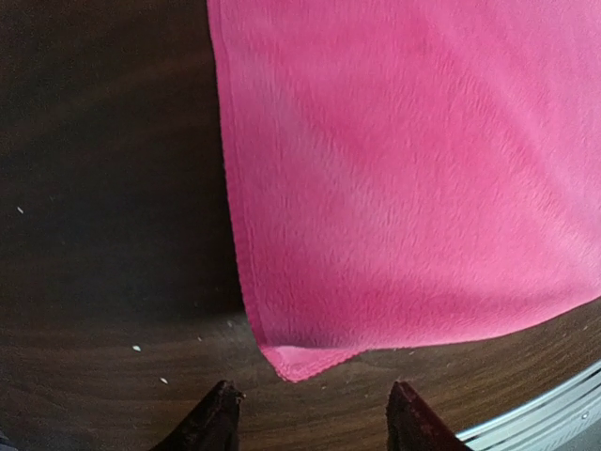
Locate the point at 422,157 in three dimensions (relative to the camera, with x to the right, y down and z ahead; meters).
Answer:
(0.045, -0.030, 0.116)

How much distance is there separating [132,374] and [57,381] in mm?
59

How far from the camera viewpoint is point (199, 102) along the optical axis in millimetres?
102

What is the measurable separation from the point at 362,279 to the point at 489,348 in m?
0.097

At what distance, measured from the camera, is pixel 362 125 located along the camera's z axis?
11.0 cm

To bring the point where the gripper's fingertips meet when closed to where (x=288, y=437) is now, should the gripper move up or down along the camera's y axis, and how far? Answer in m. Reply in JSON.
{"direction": "down", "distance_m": 0.063}

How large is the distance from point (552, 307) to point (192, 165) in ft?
0.690

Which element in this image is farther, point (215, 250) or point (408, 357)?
point (408, 357)

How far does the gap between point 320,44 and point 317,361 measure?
0.132 meters

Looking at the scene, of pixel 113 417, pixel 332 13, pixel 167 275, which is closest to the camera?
pixel 332 13

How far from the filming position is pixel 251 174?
0.111 m

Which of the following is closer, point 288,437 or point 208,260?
point 208,260

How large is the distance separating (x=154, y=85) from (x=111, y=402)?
0.164m

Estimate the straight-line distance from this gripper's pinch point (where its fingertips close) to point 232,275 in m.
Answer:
0.056

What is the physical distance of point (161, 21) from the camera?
0.090m

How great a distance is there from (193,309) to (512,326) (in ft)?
0.549

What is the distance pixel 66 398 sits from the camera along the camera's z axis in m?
0.135

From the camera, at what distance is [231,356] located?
0.134 meters

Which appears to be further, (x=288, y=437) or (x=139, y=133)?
(x=288, y=437)

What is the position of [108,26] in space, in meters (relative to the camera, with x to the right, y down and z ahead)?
(-0.077, -0.080, 0.087)

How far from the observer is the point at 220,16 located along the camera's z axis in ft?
0.303

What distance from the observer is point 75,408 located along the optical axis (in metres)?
0.138

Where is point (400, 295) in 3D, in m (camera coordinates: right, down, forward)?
(0.040, 0.026, 0.132)

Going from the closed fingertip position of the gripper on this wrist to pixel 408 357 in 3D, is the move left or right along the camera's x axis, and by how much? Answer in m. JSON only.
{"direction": "right", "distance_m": 0.050}

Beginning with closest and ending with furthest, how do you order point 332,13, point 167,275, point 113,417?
point 332,13 → point 167,275 → point 113,417

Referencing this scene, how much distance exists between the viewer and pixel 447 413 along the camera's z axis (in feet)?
0.548

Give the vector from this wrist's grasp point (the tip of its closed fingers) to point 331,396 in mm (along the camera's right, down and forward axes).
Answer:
(11, 31, 56)
